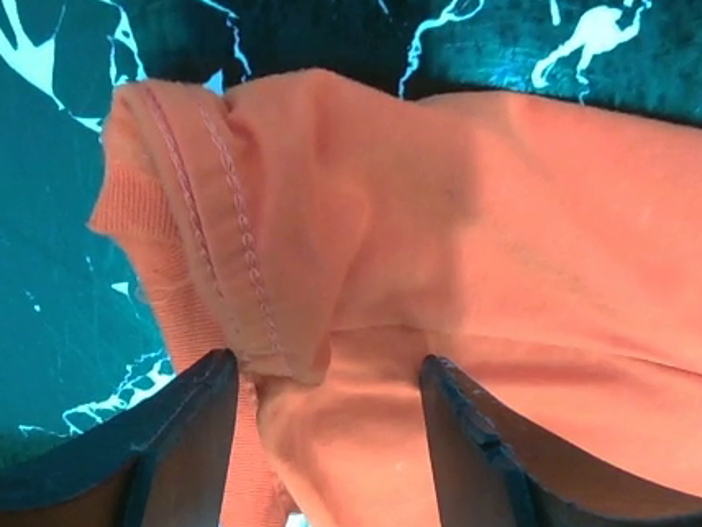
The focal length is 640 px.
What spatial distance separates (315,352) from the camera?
0.14 metres

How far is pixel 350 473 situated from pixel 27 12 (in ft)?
0.41

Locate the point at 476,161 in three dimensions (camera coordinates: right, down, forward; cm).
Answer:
(2.5, -2.0, 13.0)

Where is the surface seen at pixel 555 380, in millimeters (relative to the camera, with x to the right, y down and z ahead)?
(48, 27, 149)

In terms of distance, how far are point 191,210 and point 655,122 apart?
0.10 metres

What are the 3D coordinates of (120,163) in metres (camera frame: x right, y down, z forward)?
(-0.044, -0.019, 0.122)

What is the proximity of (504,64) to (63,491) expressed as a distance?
112 mm

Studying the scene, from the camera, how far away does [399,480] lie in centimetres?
15.8

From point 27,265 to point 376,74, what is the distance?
0.09 m

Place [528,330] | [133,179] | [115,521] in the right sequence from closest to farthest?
[115,521], [133,179], [528,330]

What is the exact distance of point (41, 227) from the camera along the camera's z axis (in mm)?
144

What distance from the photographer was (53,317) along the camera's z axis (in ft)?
0.51

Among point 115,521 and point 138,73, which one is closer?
point 115,521

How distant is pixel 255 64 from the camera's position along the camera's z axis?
5.16 inches

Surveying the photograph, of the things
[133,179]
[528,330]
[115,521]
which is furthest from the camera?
[528,330]

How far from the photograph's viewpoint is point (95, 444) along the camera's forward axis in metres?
0.09

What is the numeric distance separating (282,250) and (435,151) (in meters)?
0.04

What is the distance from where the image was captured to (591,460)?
0.276 ft

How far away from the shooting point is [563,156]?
0.431 ft

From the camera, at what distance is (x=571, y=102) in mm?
135

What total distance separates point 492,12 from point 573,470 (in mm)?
90
